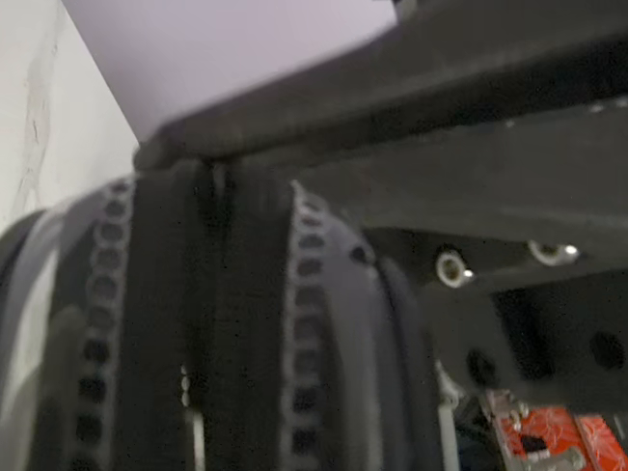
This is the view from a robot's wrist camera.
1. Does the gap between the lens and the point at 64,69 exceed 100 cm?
nope
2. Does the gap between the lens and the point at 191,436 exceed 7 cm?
nope
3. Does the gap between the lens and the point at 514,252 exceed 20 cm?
nope
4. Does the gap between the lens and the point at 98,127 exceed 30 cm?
yep
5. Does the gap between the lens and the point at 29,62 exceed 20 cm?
yep
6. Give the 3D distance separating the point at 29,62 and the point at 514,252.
approx. 52.5 cm
